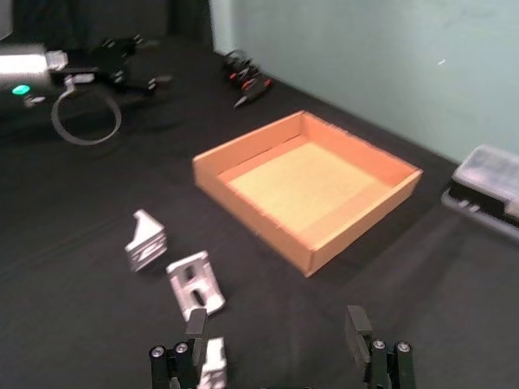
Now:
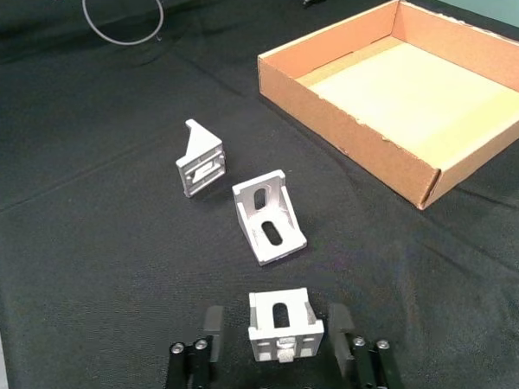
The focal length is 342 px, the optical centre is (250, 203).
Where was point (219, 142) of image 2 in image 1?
[161, 228]
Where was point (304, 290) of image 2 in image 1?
[222, 338]
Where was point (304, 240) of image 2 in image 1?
[223, 302]
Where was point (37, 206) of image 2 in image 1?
[9, 281]
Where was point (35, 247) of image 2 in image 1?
[7, 317]
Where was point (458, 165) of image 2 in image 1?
[328, 245]
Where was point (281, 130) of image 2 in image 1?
[211, 215]
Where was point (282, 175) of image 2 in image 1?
[204, 256]
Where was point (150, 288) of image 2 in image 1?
[103, 345]
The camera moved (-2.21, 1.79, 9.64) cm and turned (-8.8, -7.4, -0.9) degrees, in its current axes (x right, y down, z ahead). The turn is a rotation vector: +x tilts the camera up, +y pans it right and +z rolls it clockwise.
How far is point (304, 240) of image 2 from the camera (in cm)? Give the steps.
Same point in image 1: (223, 302)
Lens distortion: small
Without the rotation = (223, 302) rotated by (8.8, 7.4, 0.9) degrees = (266, 247)
Shift in x = 266 − 304 = -38 px
Pixels from centre = 266 − 250 = 16 px
Depth = (focal length × move right − pixels from centre × move ahead) / shift = (342 × (-2.21) − 16 × 9.64) / (-38) = (-755.82 − 154.24) / (-38) = -910.06 / (-38) = 23.9 cm
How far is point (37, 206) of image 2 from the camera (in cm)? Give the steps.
Same point in image 1: (9, 281)
Lens distortion: small
Without the rotation = (9, 281) rotated by (8.8, 7.4, 0.9) degrees = (73, 220)
Shift in x = 73 − 37 = 36 px
Pixels from centre = 73 − 250 = -177 px
Depth = (focal length × move right − pixels from centre × move ahead) / shift = (342 × (-2.21) − (-177) × 9.64) / 36 = (-755.82 − (-1706.28)) / 36 = 950.46 / 36 = 26.4 cm
